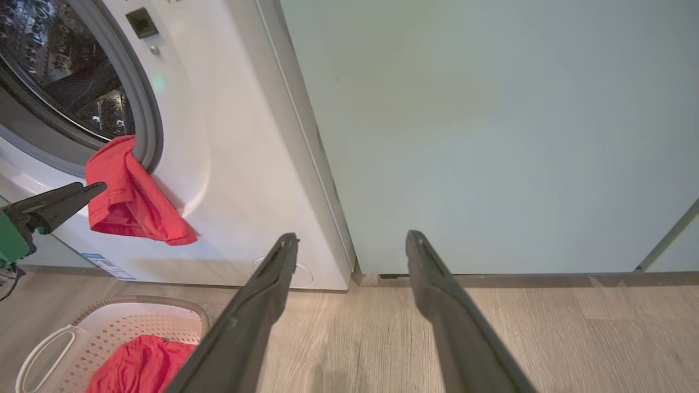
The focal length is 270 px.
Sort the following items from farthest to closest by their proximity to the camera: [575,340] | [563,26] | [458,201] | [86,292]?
[86,292], [575,340], [458,201], [563,26]

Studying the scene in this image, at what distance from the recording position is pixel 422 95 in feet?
0.762

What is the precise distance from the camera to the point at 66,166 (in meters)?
0.385

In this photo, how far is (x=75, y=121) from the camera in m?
0.426

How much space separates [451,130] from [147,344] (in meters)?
0.641

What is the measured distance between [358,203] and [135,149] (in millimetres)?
300

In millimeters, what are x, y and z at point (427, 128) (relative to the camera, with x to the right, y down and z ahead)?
(75, -67, 254)

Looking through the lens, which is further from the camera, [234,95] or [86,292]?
[86,292]

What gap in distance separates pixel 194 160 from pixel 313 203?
0.162 m

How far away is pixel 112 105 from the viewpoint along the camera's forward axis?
485mm

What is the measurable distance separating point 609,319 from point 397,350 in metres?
0.349

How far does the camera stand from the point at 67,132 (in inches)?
16.03

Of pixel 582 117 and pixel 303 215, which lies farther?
pixel 303 215

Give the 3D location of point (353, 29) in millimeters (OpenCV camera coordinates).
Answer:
(3, -131, 202)

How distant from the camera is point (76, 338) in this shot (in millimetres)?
426

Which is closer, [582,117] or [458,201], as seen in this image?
[582,117]

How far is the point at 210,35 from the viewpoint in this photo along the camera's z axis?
21.1cm

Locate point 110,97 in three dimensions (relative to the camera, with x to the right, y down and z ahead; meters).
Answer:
(-0.464, -0.196, 0.495)

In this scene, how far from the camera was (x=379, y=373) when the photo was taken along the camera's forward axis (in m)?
0.418

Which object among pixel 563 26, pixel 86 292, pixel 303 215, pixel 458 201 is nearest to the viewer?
pixel 563 26

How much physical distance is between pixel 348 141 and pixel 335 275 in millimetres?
283

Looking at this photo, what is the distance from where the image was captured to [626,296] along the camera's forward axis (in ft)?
1.415

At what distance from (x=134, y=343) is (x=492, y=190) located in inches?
26.13
